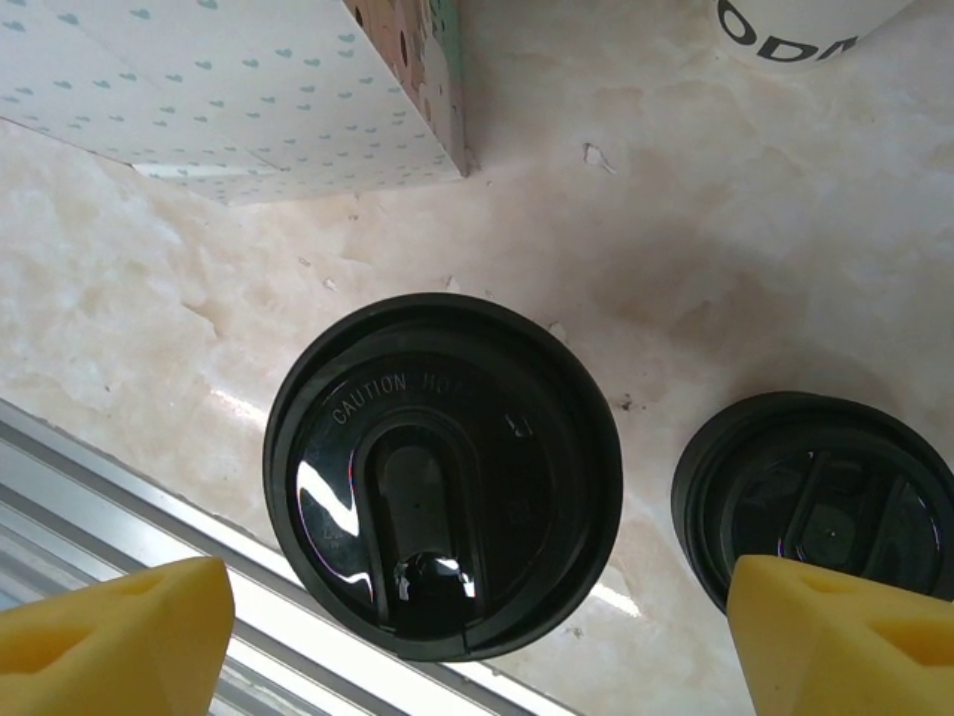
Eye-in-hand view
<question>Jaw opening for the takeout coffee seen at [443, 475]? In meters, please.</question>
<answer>approx. 0.082 m</answer>
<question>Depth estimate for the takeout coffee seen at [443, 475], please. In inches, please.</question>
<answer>approx. 4.9 in</answer>
